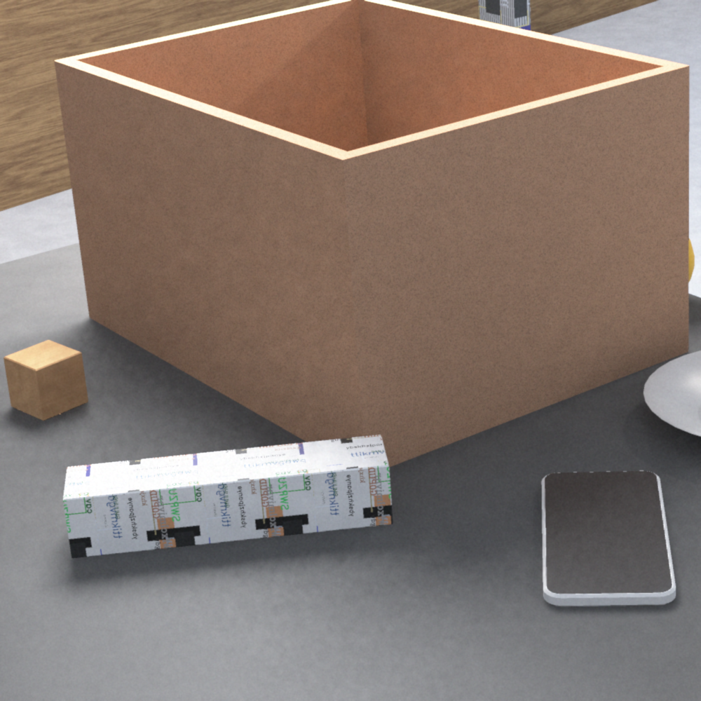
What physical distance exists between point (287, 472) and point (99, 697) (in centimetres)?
20.6

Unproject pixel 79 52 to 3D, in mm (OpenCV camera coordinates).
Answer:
(-624, -687, 4107)

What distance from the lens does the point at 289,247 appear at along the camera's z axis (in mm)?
1192

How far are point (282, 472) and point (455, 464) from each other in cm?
14.2

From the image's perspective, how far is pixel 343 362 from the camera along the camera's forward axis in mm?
1176

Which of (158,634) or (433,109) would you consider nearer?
(158,634)

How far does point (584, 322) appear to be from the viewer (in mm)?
1272

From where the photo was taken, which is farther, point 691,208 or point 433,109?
point 691,208

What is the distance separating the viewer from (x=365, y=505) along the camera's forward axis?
1.120 metres

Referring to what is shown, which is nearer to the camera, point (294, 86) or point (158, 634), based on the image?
point (158, 634)

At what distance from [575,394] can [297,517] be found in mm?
269

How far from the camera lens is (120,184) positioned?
137.7cm

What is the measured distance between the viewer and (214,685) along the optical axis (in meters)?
0.973

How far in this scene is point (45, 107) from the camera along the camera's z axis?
4.078 metres

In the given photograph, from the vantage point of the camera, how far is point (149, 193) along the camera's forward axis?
1341 mm

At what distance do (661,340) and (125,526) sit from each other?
1.456 feet

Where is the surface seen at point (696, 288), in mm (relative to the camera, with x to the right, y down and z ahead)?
(644, -115, 3318)
